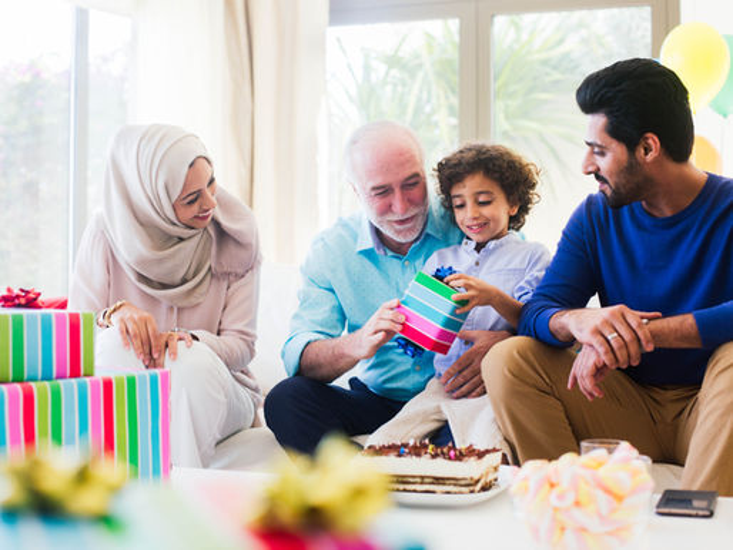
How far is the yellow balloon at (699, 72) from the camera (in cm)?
306.6
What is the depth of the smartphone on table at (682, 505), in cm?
121.7
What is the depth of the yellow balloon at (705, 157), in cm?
332.6
